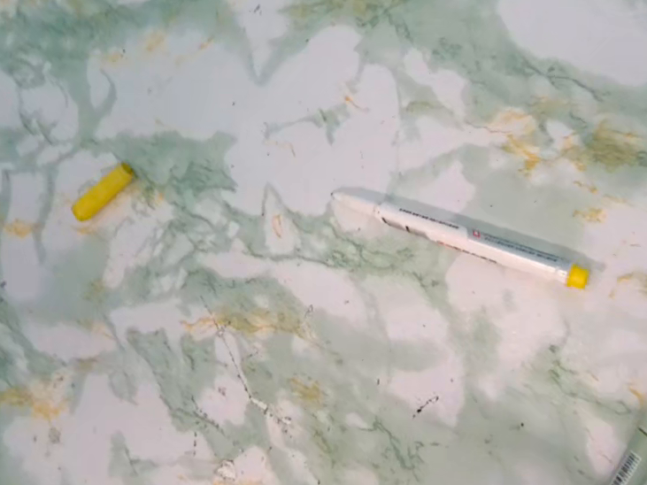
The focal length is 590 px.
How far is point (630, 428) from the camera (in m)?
0.240
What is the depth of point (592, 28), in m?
0.269
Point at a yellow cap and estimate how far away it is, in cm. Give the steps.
Pixel: (115, 180)
Opposite edges: (76, 217), (128, 167)
Apparent size = √((128 − 76)² + (217 − 167)²) = 72 px
True size ≈ 4.2 cm
Distance from the camera = focal length × true size ÷ apparent size = 590 × 4.2 ÷ 72 = 34.4 cm
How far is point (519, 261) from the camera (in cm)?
25.5
